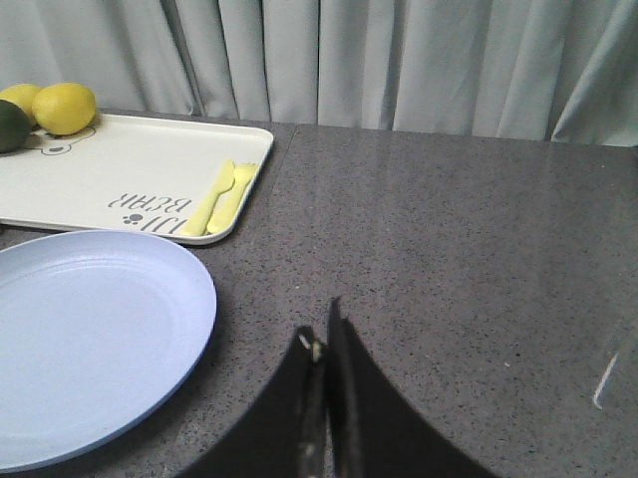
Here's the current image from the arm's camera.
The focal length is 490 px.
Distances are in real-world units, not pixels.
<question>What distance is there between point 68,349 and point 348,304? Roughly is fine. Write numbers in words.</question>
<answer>Twenty-two centimetres</answer>
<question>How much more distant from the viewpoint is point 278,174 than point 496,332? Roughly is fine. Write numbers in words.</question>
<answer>Twenty centimetres</answer>
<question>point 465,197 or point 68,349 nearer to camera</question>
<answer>Point 68,349</answer>
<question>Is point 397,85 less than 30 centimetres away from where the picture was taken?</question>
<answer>No</answer>
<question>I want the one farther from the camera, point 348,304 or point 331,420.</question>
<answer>Point 348,304</answer>
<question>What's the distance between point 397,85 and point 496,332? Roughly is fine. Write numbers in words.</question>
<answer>Forty-two centimetres</answer>
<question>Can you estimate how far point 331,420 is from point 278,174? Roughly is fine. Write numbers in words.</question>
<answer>Fifty-one centimetres</answer>
